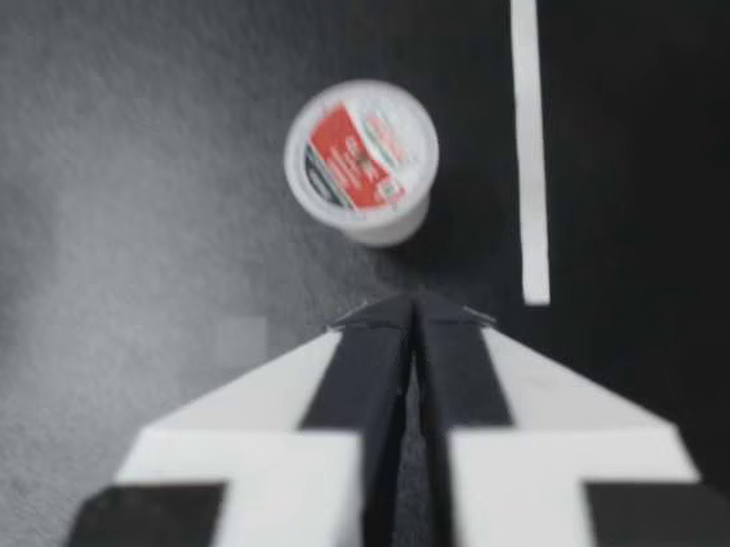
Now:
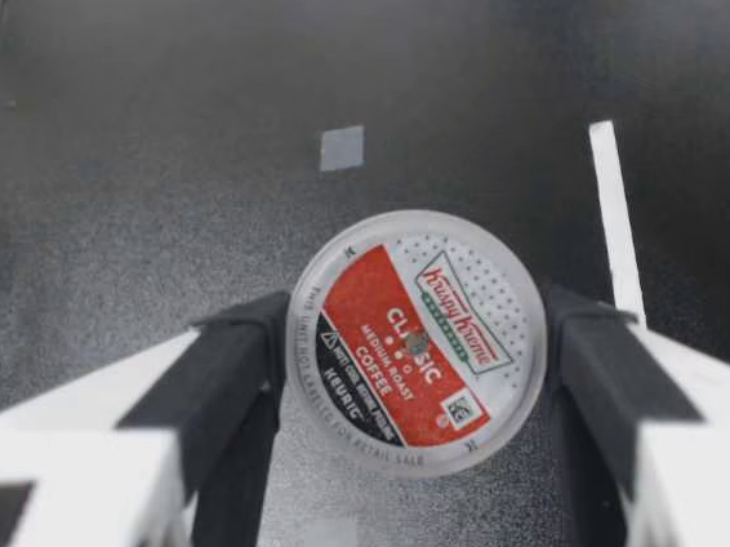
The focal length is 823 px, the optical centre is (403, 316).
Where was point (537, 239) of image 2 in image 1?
[450, 58]
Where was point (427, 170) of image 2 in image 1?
out of view
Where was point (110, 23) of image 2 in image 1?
out of view
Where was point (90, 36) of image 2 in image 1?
out of view
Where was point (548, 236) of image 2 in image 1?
[461, 56]
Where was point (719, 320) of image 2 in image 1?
[609, 155]
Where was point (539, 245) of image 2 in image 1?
[452, 65]
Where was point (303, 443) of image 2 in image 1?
[215, 245]
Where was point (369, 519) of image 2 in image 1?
[277, 319]
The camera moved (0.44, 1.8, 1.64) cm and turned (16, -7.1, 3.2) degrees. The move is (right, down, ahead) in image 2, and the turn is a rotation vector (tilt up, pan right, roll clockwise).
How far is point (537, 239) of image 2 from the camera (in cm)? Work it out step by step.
In image 1: (450, 58)
Lens distortion: small
Corrected for the turn = (450, 58) rotated by (-16, 7.1, -3.2) degrees = (542, 289)
Disparity in y = 289 - 239 = 50 px
Pixels from centre = 289 - 316 = -27 px
Depth = (focal length * move down - pixels from centre * move ahead) / disparity = (823 * 1.8 - (-27) * 1.64) / 50 = (1481.4 - (-44.28)) / 50 = 1525.68 / 50 = 30.5 cm
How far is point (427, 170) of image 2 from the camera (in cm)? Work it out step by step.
In image 1: out of view, so can't triangulate
Depth: about 32.7 cm
